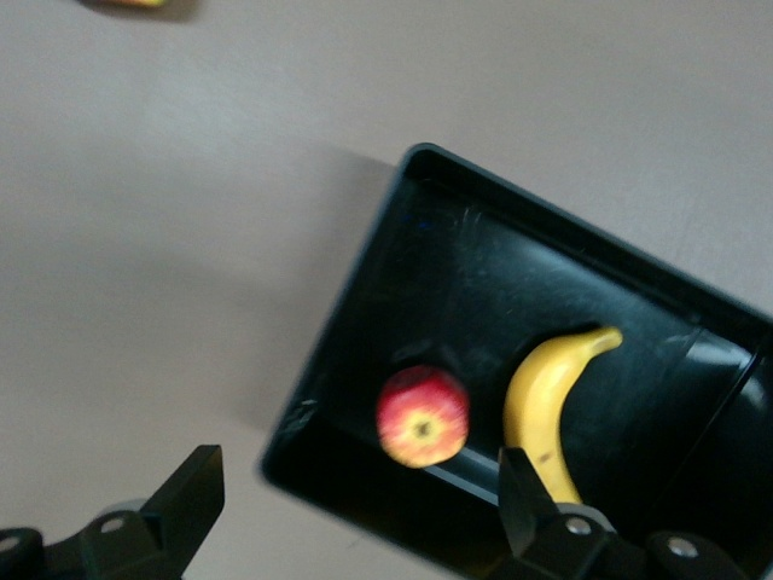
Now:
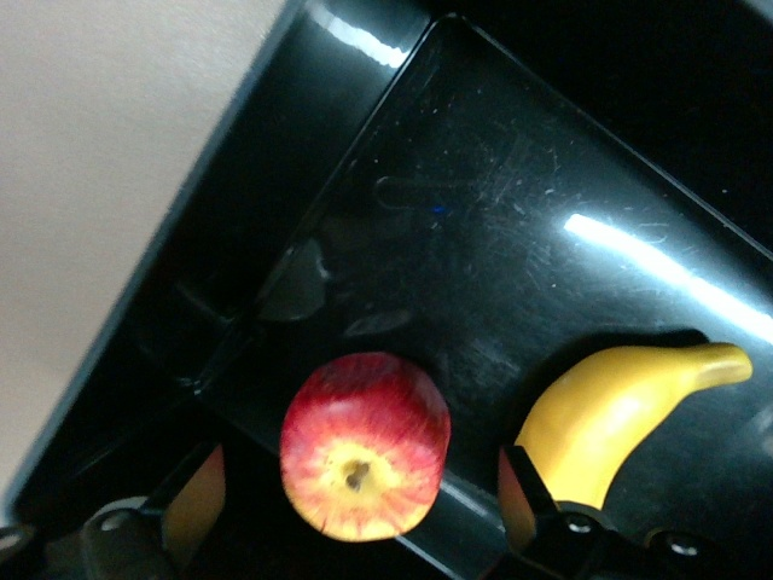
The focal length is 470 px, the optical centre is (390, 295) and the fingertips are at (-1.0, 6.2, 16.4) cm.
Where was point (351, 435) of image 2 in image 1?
[415, 409]
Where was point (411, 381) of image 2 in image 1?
[440, 377]
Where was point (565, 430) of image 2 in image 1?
[528, 390]
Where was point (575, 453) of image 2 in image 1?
[536, 404]
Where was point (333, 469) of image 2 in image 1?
[410, 428]
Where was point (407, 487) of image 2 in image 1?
[450, 429]
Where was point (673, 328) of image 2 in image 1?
[579, 322]
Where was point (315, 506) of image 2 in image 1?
[403, 450]
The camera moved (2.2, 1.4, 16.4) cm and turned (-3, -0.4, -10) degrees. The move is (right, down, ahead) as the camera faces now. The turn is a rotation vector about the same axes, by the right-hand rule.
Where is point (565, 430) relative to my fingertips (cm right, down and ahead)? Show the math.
Same point in image 1: (528, 390)
Lens distortion: small
Without the rotation = (528, 390) rotated by (3, 0.4, 10) degrees = (514, 387)
Shift in x = 514 − 565 = -51 px
Pixels from centre = 514 − 390 = 124 px
Depth = (focal length × move right − pixels from centre × move ahead) / shift = (470 × 2.2 − 124 × 16.4) / (-51) = (1034 − 2033.6) / (-51) = -999.6 / (-51) = 19.6 cm
Right of the camera = (x − centre x) × depth / focal length = (565 − 390) × 19.6 / 470 = 7.3 cm
Down from the camera = (y − centre y) × depth / focal length = (430 − 295) × 19.6 / 470 = 5.6 cm
Offset = (right, down, depth) − fingertips = (7.3, 5.6, 19.6) − (-1.0, 6.2, 16.4) = (8.3, -0.6, 3.2) cm
Would closing now pinch that exact spot? no
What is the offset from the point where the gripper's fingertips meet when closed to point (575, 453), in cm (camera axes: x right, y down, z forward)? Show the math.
Same point in image 1: (536, 404)
Lens distortion: small
Without the rotation = (536, 404) rotated by (3, 0.4, 10) degrees = (519, 402)
Shift in x = 519 − 575 = -56 px
Pixels from centre = 519 − 390 = 129 px
Depth = (focal length × move right − pixels from centre × move ahead) / shift = (470 × 2.2 − 129 × 16.4) / (-56) = (1034 − 2115.6) / (-56) = -1081.6 / (-56) = 19.3 cm
Right of the camera = (x − centre x) × depth / focal length = (575 − 390) × 19.3 / 470 = 7.6 cm
Down from the camera = (y − centre y) × depth / focal length = (453 − 295) × 19.3 / 470 = 6.5 cm
Offset = (right, down, depth) − fingertips = (7.6, 6.5, 19.3) − (-1.0, 6.2, 16.4) = (8.6, 0.3, 2.9) cm
Would closing now pinch that exact spot? no
